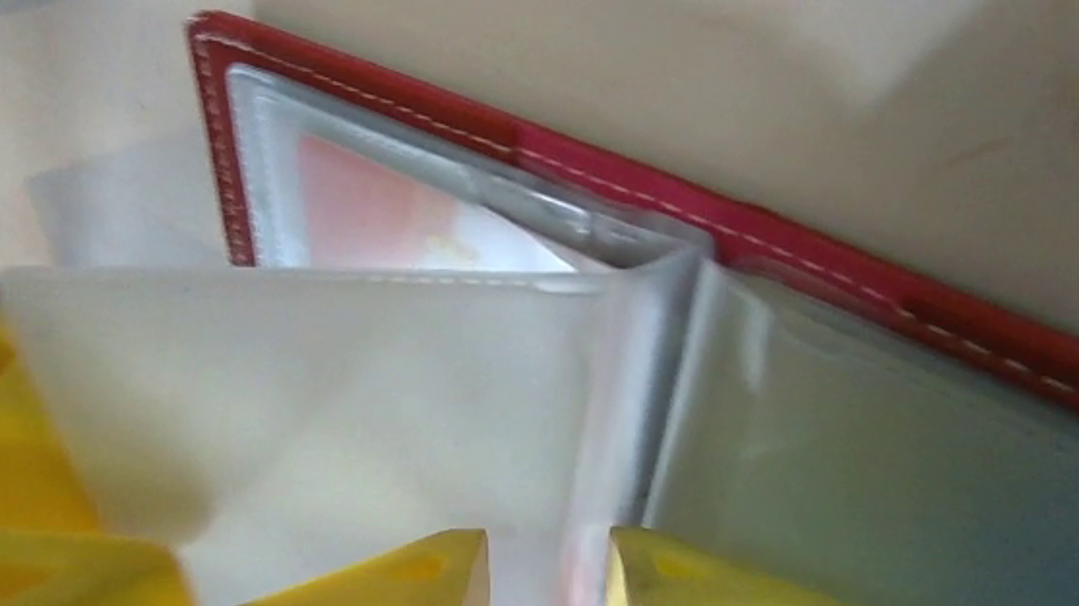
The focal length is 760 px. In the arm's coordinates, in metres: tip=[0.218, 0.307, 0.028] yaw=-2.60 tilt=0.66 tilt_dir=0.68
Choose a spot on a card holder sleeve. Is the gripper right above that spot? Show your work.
Card holder sleeve: at (310, 392)
Going straight down, the gripper lands at: (549, 566)
Gap right in the picture ≈ -0.025 m
Gap up in the picture ≈ 0.023 m
Picture right, in the arm's axes = (cos(yaw), sin(yaw)) = (cos(-2.60), sin(-2.60)) = (-0.857, -0.516)
Picture up, in the arm's axes = (-sin(yaw), cos(yaw)) = (0.516, -0.857)
Move = gap right × picture right + gap up × picture up = -0.025 × (-0.857, -0.516) + 0.023 × (0.516, -0.857) = (0.033, -0.007) m
New position = tip + move = (0.218, 0.307) + (0.033, -0.007) = (0.251, 0.300) m
Length of the move = √(0.033² + (-0.007)²) = 0.034 m
Lined up (within 0.02 m)? 0.034 ≥ 0.02, so no
